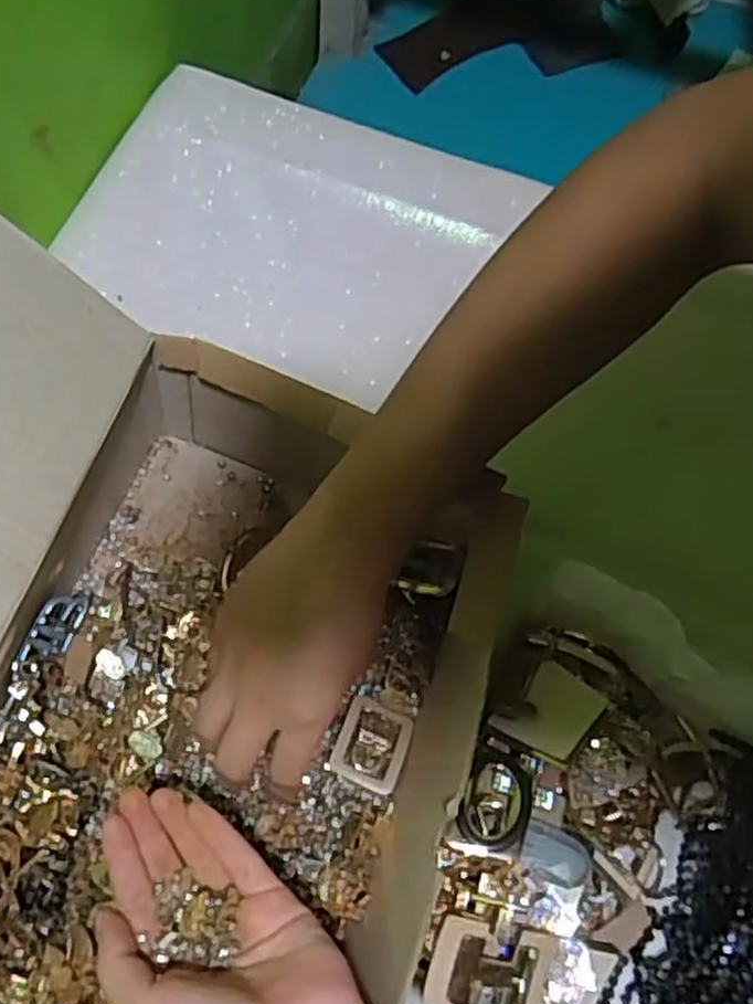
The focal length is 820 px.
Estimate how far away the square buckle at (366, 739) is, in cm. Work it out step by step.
Edges: (390, 705), (354, 787)
Actual span ≈ 4.7 cm
Span in the image = √((390 − 354)² + (787 − 705)²) = 90 px
Depth = focal length × actual span ÷ span in the image = 820 × 4.7 ÷ 90 = 42.8 cm
